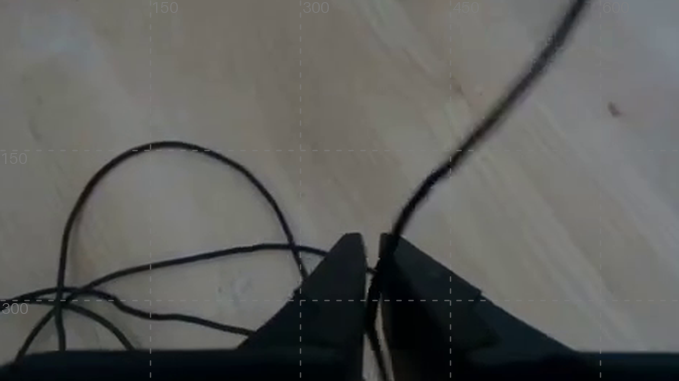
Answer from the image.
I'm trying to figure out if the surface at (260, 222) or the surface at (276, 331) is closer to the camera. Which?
the surface at (276, 331)
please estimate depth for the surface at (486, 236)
19.5 centimeters
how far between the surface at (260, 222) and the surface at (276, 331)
13.6 centimeters
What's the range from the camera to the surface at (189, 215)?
19.5 centimeters
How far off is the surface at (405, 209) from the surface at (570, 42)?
11.5 centimeters
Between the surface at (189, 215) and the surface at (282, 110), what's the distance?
6.0 centimeters
